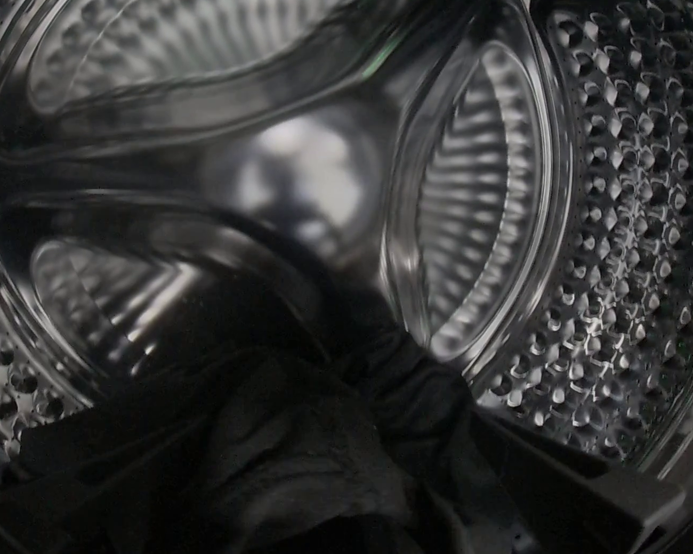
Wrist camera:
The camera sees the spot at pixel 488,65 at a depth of 18.1 centimeters.
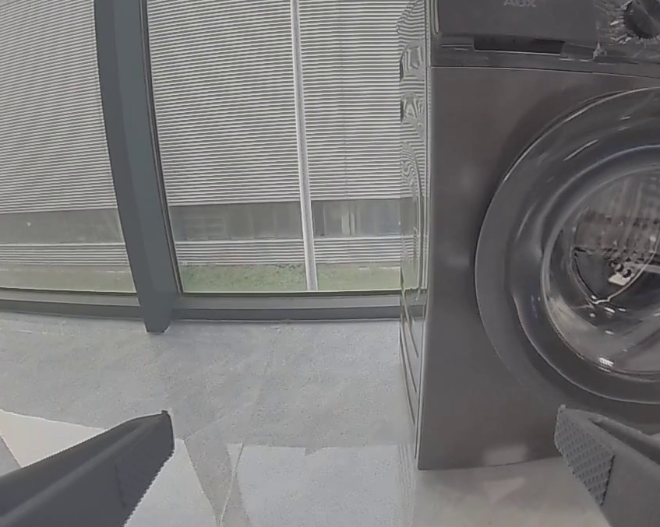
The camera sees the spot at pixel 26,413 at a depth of 88.5 centimeters.
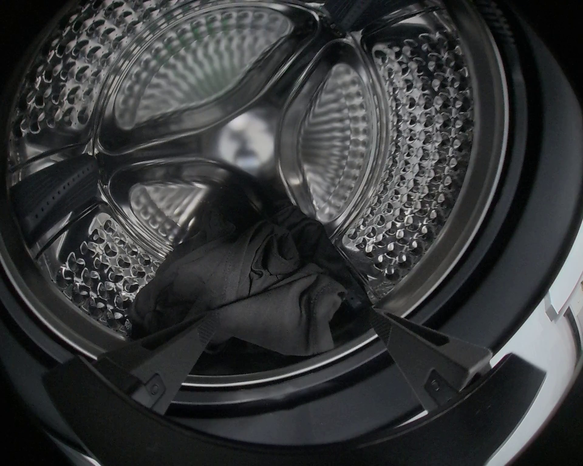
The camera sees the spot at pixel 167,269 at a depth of 15.2 centimeters.
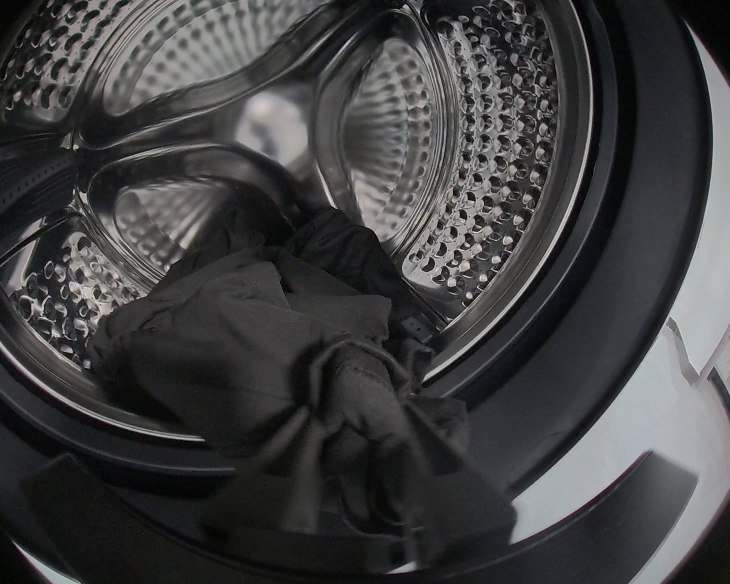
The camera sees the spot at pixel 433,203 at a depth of 31.5 centimeters.
